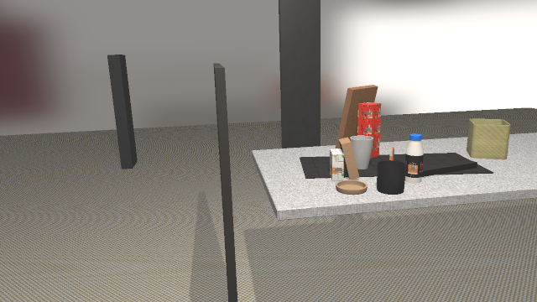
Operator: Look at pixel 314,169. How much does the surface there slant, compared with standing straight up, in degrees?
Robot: 90
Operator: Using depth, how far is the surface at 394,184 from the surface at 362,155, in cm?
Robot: 21.0
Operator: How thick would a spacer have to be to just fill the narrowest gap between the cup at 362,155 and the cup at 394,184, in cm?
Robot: 13.5
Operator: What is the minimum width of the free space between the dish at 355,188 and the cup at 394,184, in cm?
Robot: 2.4
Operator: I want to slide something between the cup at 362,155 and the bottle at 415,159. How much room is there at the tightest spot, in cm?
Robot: 11.5
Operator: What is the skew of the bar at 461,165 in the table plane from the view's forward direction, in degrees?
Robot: 70
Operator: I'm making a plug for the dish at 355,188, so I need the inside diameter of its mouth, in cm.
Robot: 7.1
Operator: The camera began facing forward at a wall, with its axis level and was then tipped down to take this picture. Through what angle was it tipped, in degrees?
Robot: 14
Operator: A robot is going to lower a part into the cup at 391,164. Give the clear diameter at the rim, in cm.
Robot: 6.8
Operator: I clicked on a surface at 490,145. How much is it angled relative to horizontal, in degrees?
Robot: 90
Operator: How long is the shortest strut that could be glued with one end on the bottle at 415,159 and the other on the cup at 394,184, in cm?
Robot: 5.2
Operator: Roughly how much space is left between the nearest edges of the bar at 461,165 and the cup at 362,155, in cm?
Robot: 13.1
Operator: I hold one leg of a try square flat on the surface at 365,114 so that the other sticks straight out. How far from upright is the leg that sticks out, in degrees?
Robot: 90
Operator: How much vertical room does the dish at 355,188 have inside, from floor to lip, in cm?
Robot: 1.1
